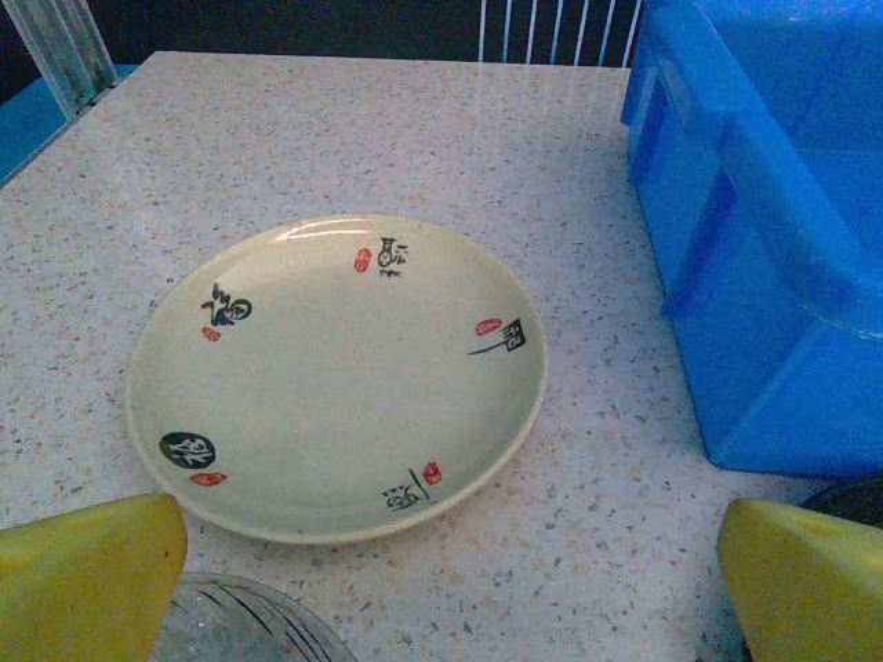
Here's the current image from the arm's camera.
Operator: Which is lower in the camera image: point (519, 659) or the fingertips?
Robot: Point (519, 659) is lower in the camera image.
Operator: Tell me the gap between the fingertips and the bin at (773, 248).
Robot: I'd put it at 0.096 m.
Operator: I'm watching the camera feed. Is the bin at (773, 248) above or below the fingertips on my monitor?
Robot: The bin at (773, 248) appears above the fingertips in the frame.
